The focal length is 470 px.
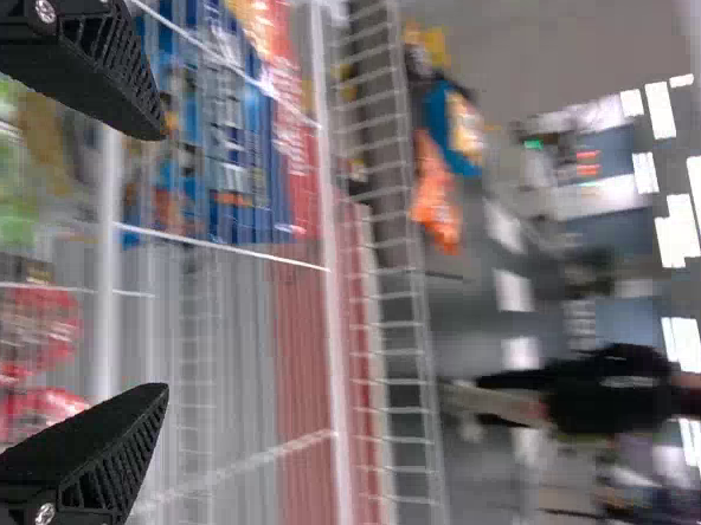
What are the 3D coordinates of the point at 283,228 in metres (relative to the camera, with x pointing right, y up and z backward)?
(-0.070, 0.036, -0.490)

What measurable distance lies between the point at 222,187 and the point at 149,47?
157mm

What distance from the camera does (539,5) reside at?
1.452 m

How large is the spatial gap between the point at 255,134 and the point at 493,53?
1473mm

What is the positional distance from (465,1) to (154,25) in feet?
4.513

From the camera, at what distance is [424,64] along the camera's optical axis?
1441 millimetres

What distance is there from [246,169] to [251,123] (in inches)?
1.87

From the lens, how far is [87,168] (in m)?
0.463

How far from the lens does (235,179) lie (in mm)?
461

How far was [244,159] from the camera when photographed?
18.32 inches

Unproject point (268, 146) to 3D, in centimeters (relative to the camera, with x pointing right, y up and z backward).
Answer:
(-8.4, 12.0, -47.9)

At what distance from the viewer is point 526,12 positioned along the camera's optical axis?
1.477 m

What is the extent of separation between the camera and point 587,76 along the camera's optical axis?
5.882 feet

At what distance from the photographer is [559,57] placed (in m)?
1.680

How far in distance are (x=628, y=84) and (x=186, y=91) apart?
6.472 ft

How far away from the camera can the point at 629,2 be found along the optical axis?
4.717ft

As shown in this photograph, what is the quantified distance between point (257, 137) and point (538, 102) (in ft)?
6.007

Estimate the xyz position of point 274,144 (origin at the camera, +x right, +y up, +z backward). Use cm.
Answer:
(-7.9, 12.2, -48.2)
